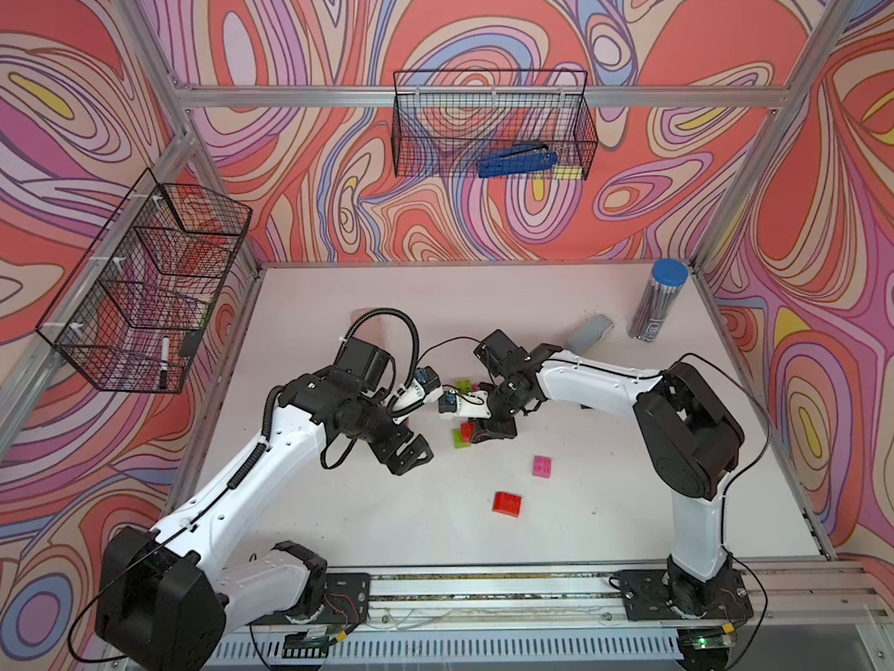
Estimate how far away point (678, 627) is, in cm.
72.9
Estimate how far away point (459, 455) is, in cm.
90.3
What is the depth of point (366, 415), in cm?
65.1
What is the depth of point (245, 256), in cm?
120.6
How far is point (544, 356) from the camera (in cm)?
70.7
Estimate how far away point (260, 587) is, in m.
0.542
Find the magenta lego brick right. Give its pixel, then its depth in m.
(542, 466), 0.873 m
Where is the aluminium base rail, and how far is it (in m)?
(542, 619), 0.739 m
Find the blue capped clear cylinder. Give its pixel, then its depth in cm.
(667, 277), 92.7 cm
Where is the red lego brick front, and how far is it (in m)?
(511, 504), 0.831 m
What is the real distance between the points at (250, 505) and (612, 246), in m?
1.059
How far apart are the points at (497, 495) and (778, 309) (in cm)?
69.0
